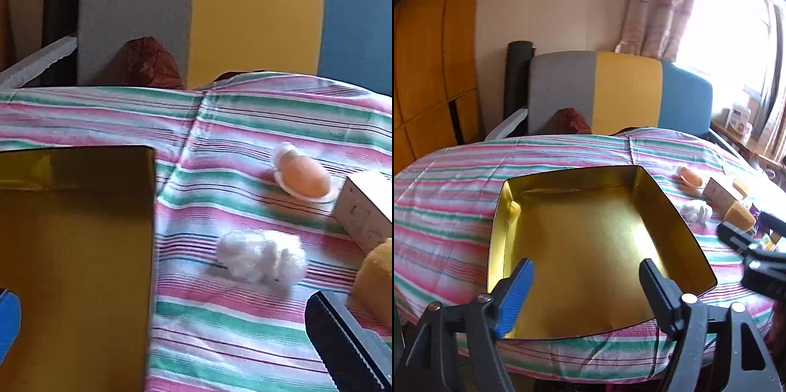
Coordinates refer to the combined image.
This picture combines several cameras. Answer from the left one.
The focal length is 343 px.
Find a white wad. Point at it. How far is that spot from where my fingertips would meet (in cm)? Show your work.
Where the fingertips would meet: at (164, 284), depth ≈ 12.9 cm
White wad: at (262, 258), depth ≈ 26.1 cm
Forward = object depth − fingertip depth = 26.1 − 12.9 = 13.2 cm
Right of the fingertips ≈ 7.9 cm
Down from the fingertips ≈ 1.8 cm
Distance = √(forward² + right² + down²) = √(13.2² + 7.9² + 1.8²) = 15.5 cm
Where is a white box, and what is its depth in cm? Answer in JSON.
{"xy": [377, 212], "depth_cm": 27.6}
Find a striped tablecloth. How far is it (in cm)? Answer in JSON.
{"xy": [248, 385], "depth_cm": 20.1}
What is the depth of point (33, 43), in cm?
136.5
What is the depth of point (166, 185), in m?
0.38
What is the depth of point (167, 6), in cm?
91.5
